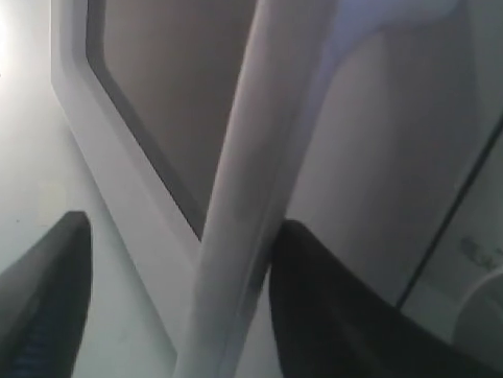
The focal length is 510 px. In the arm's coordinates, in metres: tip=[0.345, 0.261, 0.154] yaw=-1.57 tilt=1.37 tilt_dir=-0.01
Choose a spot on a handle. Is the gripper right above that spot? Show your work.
Handle: pixel (265, 150)
Spot straight below the gripper: below the picture
Error right in the picture ≈ 0.014 m
Error up in the picture ≈ -0.001 m
Picture right, in the arm's axes = (cos(yaw), sin(yaw)) = (cos(-1.57), sin(-1.57)) = (0.001, -1.000)
Picture up, in the arm's axes = (-sin(yaw), cos(yaw)) = (1.000, 0.001)
Move = error right × picture right + error up × picture up = 0.014 × (0.001, -1.000) + (-0.001) × (1.000, 0.001) = (-0.001, -0.014) m
Target = tip + move = (0.345, 0.261) + (-0.001, -0.014) = (0.344, 0.247) m
Distance to move = √((-0.001)² + (-0.014)²) = 0.014 m
Lined up (within 0.02 m)? 0.014 < 0.02, so yes
